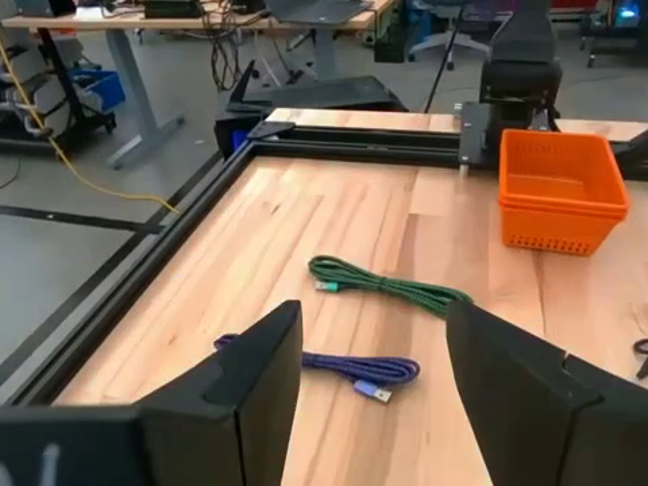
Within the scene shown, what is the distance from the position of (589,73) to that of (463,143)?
3.625m

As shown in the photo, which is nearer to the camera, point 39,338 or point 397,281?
point 397,281

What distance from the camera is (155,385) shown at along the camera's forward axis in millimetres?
366

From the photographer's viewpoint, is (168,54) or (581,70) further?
(168,54)

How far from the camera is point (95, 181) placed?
8.580 feet

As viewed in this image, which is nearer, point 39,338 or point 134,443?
point 134,443

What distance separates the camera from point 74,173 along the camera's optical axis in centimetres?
270.8

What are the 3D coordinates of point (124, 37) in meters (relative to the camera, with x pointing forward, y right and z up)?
(2.691, -1.210, 1.253)

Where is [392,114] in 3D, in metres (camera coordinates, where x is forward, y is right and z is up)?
(0.751, 0.118, 0.222)

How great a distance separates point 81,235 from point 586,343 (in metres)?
2.316

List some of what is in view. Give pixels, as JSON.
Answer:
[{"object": "green cable", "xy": [389, 286]}, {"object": "purple-blue cable", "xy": [348, 365]}]

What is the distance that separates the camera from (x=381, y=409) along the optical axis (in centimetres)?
33.0

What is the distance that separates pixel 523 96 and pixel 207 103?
3.305m

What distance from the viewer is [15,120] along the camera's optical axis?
300.3cm

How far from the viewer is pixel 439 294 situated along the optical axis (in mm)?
403

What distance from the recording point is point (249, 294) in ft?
1.446

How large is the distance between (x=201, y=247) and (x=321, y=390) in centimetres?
24.0

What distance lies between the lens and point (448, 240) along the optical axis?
47.9 centimetres
